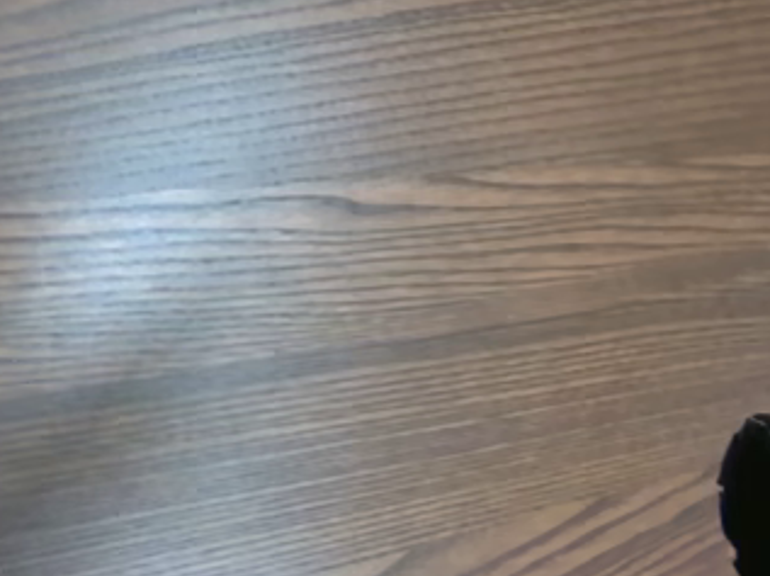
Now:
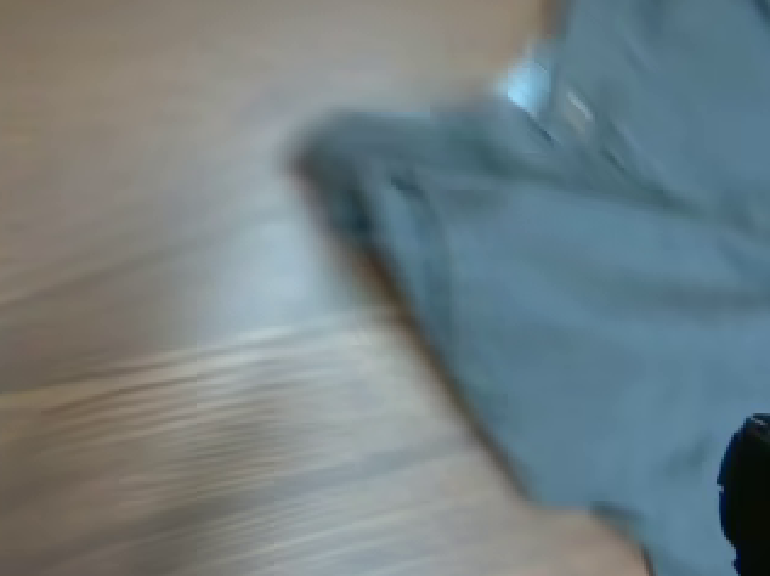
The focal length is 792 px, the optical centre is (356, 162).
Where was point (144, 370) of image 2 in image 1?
[10, 219]
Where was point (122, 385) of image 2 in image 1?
out of view
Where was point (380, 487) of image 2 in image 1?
[286, 393]
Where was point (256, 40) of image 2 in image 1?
out of view
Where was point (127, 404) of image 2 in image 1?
out of view
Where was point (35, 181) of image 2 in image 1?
out of view
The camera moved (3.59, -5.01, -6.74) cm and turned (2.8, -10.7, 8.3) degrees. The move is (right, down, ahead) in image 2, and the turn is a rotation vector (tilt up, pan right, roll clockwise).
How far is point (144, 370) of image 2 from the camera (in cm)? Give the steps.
Same point in image 1: (10, 219)
Lens distortion: small
With the camera's turn undone = (10, 219) rotated by (-2.8, 10.7, -8.3) degrees = (186, 290)
Shift in y = 290 − 370 = -80 px
Pixels from centre = 290 − 162 = 128 px
Depth = (focal length × move down − pixels from centre × move ahead) / shift = (792 × (-5.01) − 128 × (-6.74)) / (-80) = (-3967.92 − (-862.72)) / (-80) = -3105.2 / (-80) = 38.8 cm
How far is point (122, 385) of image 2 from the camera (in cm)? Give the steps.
Same point in image 1: out of view, so can't triangulate
Estimated depth ≈ 38.2 cm
